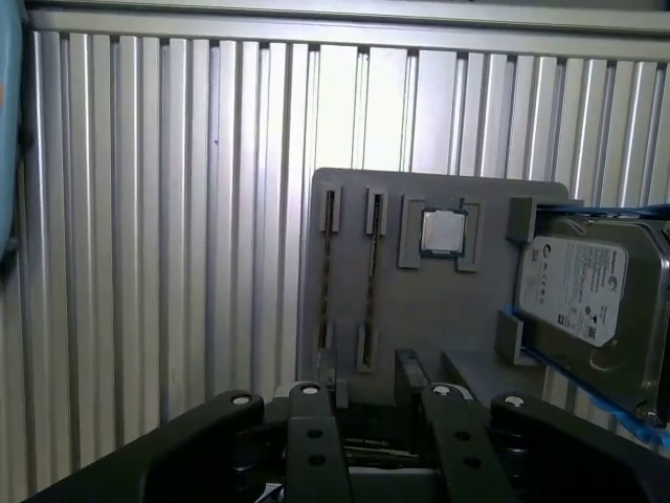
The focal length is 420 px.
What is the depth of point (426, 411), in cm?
10.4
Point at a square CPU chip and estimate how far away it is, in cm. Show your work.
Pixel: (443, 232)
Opposite edges: (441, 254), (444, 210)
Span in the image = √((444 - 441)² + (254 - 210)²) = 44 px
Actual span ≈ 3.4 cm
Distance = focal length × actual span / span in the image = 420 × 3.4 / 44 = 32.5 cm
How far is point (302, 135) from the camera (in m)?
0.33
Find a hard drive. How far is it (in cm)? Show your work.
Pixel: (586, 288)
Opposite edges: (592, 217), (592, 390)
Span in the image = 390 - 217 = 173 px
Actual span ≈ 10.1 cm
Distance = focal length × actual span / span in the image = 420 × 10.1 / 173 = 24.5 cm
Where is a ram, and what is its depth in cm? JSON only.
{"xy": [372, 282], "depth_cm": 33.4}
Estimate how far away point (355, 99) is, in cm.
32.8
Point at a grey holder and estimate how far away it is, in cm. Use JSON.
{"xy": [440, 313], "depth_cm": 34.0}
